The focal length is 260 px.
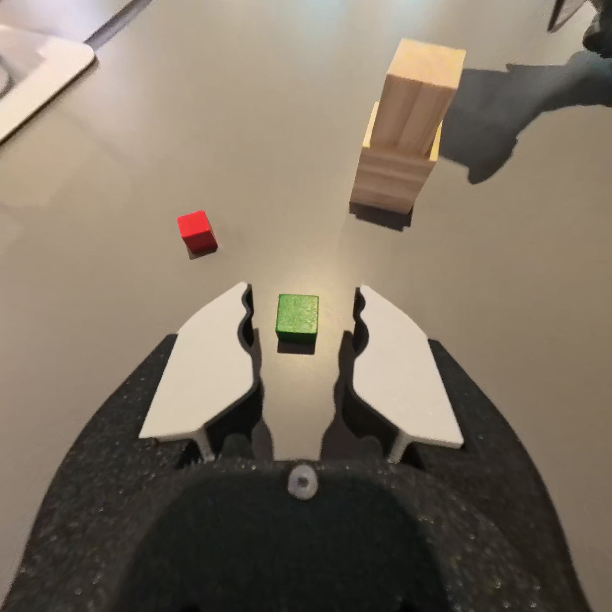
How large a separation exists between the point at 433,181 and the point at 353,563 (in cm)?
26.7

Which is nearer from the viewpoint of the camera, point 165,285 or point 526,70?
point 165,285

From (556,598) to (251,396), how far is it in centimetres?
6.5

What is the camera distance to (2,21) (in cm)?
31.6

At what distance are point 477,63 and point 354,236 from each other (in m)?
0.296

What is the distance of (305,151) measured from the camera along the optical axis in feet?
0.797

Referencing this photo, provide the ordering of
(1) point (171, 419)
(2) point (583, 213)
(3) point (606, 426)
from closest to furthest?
1. (1) point (171, 419)
2. (3) point (606, 426)
3. (2) point (583, 213)

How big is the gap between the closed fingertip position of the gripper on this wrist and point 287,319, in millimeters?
23

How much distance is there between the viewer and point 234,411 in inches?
2.62

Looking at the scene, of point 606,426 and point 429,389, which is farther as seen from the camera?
point 606,426

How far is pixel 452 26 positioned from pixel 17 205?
523 mm

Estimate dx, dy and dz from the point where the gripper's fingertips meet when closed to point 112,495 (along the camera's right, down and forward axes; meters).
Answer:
(-0.037, 0.047, -0.093)

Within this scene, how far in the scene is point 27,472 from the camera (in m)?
0.143

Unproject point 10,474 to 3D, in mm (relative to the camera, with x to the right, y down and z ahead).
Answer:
(-164, 94, 143)

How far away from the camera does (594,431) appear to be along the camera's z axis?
0.513ft

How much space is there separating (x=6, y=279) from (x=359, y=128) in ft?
1.054

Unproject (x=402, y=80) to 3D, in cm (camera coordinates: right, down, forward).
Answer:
(5.3, -12.4, 14.1)

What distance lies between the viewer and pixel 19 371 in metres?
0.163

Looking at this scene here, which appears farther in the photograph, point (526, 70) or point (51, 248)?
point (526, 70)

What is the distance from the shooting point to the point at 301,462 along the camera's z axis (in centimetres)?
5.3

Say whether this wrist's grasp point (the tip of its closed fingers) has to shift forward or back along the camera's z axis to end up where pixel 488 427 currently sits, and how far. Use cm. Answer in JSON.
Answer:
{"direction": "back", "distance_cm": 7.9}

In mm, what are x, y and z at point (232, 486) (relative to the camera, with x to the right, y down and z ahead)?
(-14, 34, 49)

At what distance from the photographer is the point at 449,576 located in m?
0.039

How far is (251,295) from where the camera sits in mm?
122

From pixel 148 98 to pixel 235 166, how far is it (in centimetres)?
13.9

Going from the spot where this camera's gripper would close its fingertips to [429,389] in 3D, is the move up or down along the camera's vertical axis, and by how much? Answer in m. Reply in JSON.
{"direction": "down", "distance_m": 0.034}

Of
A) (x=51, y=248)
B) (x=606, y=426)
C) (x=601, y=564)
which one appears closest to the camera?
(x=601, y=564)
